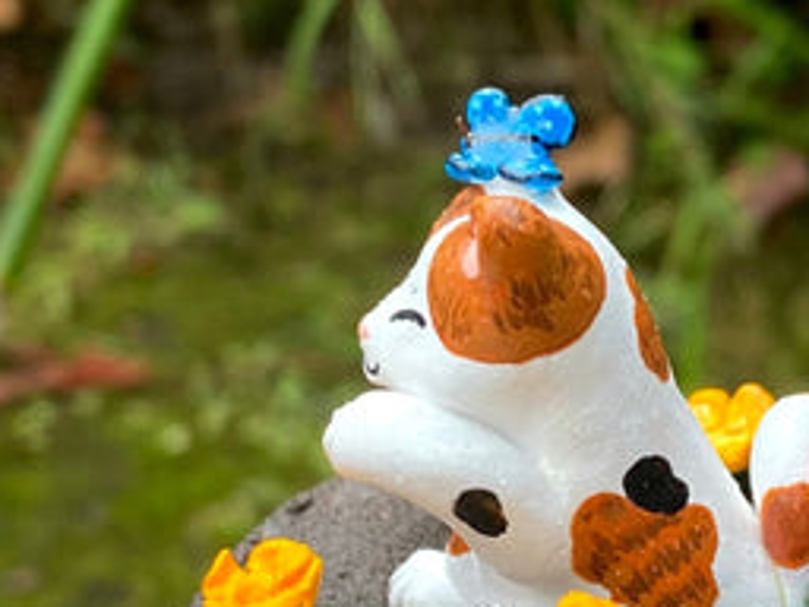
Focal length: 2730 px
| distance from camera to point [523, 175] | 8.6 inches. |
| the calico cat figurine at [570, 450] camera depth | 8.7 inches. |
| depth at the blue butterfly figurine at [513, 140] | 8.6 inches. |
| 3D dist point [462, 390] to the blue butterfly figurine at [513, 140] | 0.8 inches. |
